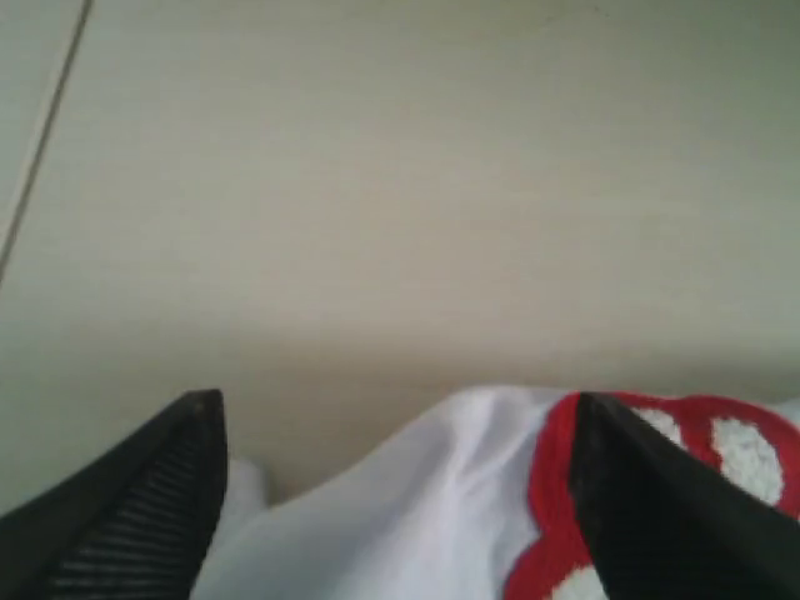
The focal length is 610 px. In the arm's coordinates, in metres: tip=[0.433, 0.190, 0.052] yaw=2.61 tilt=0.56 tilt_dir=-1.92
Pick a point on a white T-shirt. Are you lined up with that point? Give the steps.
White T-shirt: at (413, 526)
Going straight down, the gripper lands at: (431, 418)
Gap right in the image: about -0.005 m
Gap up in the image: about -0.032 m
Image right, in the arm's axes = (cos(yaw), sin(yaw)) = (cos(2.61), sin(2.61)) = (-0.862, 0.507)
Image up, in the arm's axes = (-sin(yaw), cos(yaw)) = (-0.507, -0.862)
Move = gap right * image right + gap up * image up = -0.005 * (-0.862, 0.507) + (-0.032) * (-0.507, -0.862) = (0.021, 0.025) m
Goal = tip + move = (0.433, 0.190) + (0.021, 0.025) = (0.454, 0.215) m
Length of the move = sqrt(0.021^2 + 0.025^2) = 0.033 m
Lined up (within 0.02 m)? 0.033 >= 0.02, so no
